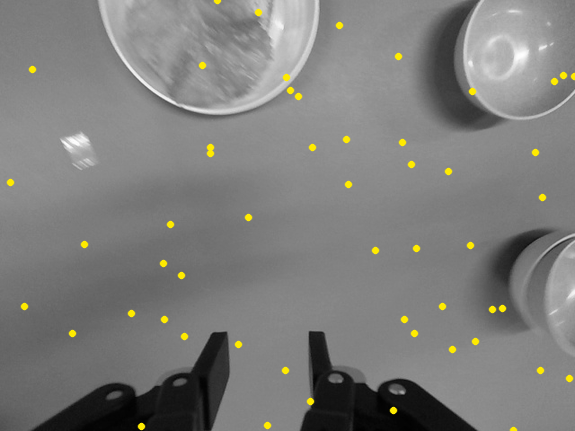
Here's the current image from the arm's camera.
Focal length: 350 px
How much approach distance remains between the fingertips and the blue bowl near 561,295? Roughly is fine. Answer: About 0.27 m.
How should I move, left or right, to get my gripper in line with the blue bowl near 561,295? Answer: Right.
